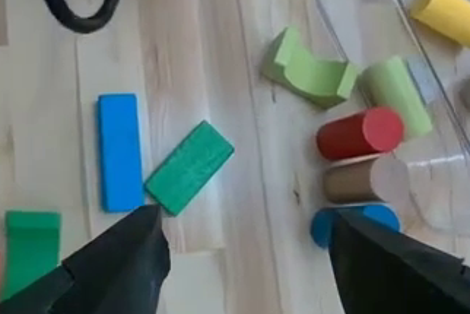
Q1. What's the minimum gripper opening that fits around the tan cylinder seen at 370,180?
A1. 25 millimeters

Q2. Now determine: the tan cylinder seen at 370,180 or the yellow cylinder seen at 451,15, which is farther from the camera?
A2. the yellow cylinder

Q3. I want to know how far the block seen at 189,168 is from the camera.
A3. 307 millimeters

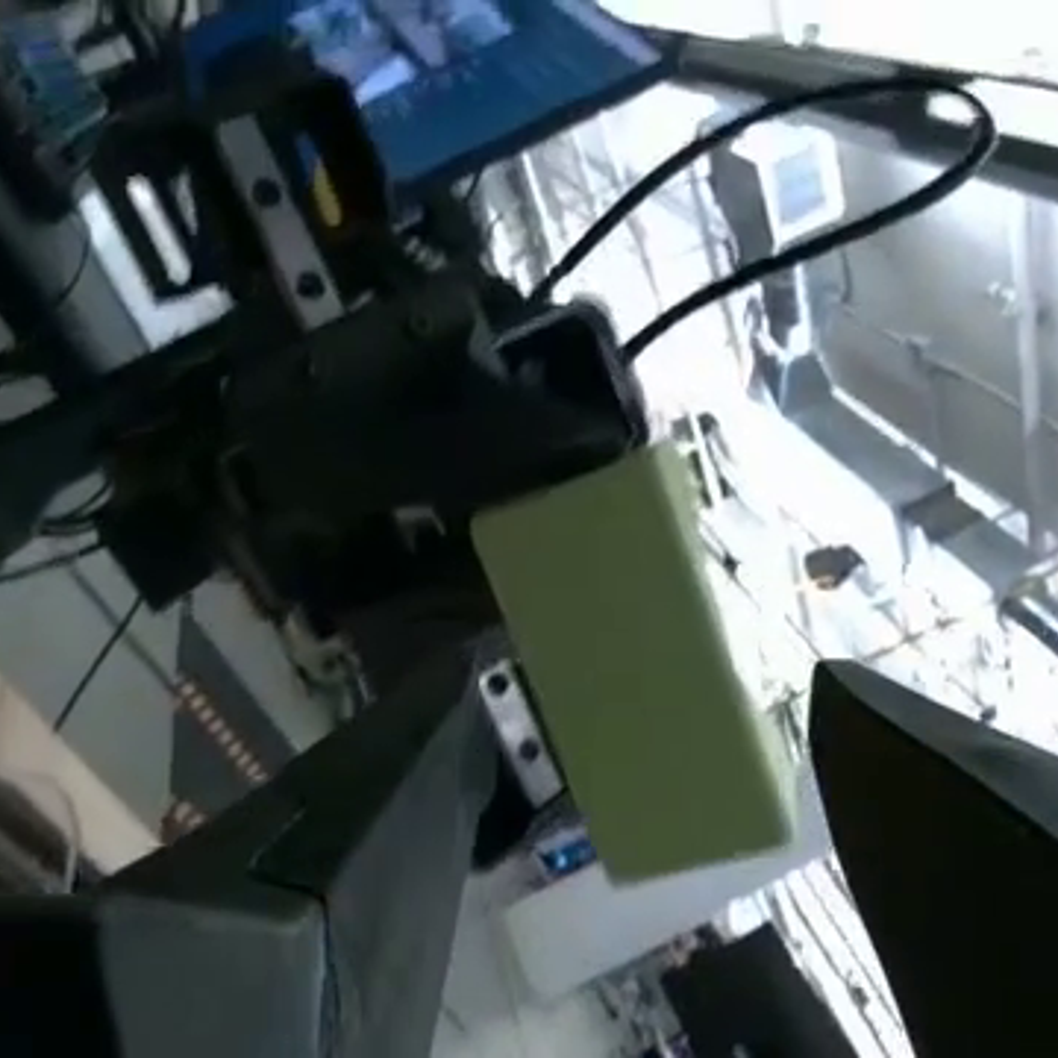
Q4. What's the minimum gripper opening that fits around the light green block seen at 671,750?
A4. 30 millimeters

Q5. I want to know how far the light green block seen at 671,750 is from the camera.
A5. 139 millimeters

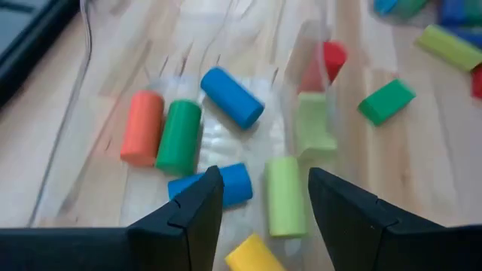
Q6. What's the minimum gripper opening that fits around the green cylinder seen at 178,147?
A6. 29 millimeters

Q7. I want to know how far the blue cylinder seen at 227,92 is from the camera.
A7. 228 millimeters

